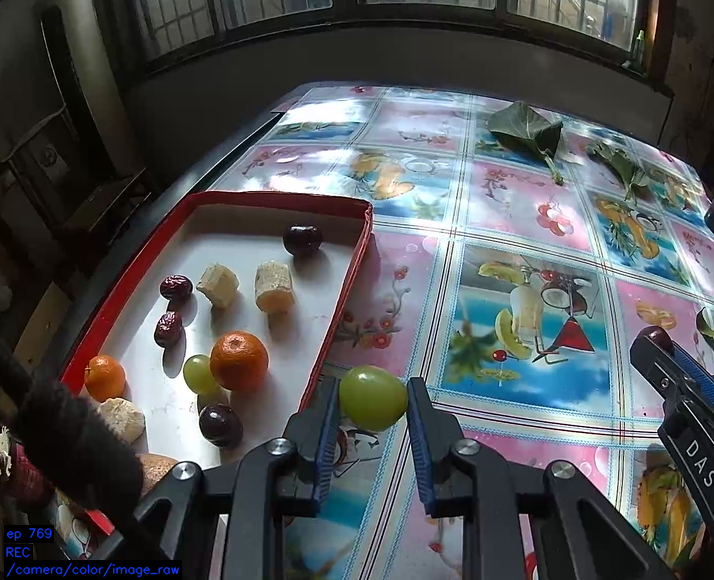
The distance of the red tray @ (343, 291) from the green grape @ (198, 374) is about 105 millimeters.
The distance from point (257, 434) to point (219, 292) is 104 millimeters.
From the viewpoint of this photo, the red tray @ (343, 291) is 196 millimeters away.
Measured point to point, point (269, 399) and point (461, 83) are 1270 millimeters apart.
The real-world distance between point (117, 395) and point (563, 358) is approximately 320 millimeters.
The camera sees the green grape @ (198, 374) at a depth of 178 millimeters.
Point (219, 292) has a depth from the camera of 218 millimeters.
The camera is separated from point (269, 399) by 185 millimeters.
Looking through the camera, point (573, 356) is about 181 millimeters away.
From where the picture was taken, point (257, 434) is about 171 millimeters away.
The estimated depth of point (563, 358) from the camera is 181 millimeters.
